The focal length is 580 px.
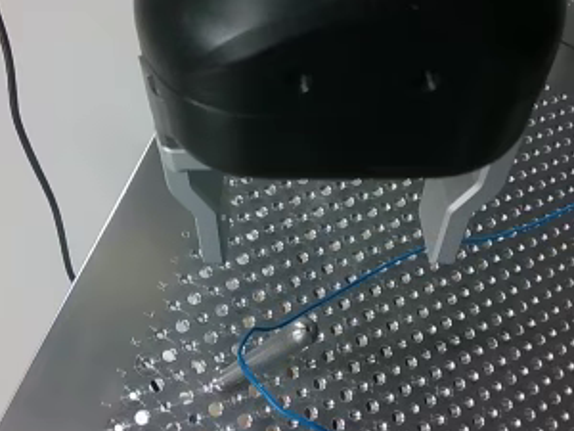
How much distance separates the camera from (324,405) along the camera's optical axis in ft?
1.274

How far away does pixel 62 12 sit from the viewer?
1083mm

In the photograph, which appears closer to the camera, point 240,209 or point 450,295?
point 240,209

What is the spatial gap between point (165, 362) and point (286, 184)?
6.18 inches

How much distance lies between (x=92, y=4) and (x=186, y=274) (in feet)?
2.930

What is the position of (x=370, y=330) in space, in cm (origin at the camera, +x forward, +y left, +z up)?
(41.5, -6.0, -8.2)

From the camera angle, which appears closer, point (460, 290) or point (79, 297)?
point (79, 297)

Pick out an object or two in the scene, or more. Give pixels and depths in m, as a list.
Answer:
- post [268, 349]: 0.266 m

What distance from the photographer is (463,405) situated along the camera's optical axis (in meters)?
0.416

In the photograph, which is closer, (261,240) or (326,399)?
(326,399)

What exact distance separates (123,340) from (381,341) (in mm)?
178

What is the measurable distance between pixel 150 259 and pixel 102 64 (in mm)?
788

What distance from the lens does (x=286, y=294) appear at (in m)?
0.405

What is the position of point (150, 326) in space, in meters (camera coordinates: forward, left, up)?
(0.370, 0.087, -0.071)

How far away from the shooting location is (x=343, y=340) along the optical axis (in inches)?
15.99

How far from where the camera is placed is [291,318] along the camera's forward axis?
398 millimetres

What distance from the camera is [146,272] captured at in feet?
1.252

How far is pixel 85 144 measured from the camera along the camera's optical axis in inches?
39.40
